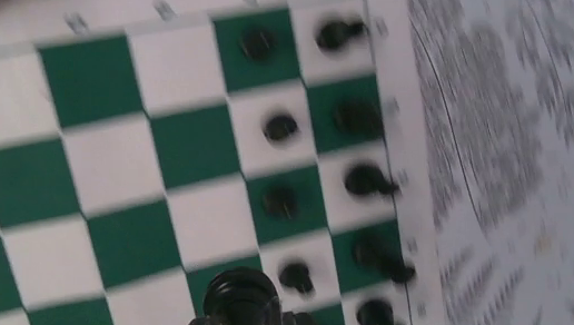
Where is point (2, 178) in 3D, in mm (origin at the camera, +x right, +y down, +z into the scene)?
(-122, 7, 194)

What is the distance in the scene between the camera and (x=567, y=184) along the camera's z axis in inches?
11.07

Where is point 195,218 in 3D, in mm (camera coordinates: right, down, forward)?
(-43, 26, 221)

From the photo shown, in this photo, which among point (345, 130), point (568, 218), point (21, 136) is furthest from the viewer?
point (568, 218)

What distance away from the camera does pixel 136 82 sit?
20.6 cm

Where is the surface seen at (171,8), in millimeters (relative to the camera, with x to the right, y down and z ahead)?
(-51, -67, 206)

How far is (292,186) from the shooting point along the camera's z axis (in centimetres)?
23.2

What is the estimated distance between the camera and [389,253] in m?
0.240

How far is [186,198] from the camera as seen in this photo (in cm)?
21.8

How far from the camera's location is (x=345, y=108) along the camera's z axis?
0.750ft

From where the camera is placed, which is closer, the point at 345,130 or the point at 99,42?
the point at 99,42

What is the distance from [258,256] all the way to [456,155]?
0.116 metres

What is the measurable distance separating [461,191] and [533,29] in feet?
0.302

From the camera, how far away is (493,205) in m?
0.269

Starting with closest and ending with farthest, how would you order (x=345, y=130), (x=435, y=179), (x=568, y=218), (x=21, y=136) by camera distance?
(x=21, y=136)
(x=345, y=130)
(x=435, y=179)
(x=568, y=218)

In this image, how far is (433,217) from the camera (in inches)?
10.14

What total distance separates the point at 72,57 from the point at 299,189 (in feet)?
0.391

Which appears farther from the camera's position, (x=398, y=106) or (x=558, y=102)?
(x=558, y=102)

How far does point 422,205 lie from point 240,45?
0.124 metres

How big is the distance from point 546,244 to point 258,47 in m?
0.199

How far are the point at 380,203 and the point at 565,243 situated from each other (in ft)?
0.397

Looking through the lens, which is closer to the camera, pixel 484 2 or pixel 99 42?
pixel 99 42

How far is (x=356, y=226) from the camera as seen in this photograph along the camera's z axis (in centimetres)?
24.5
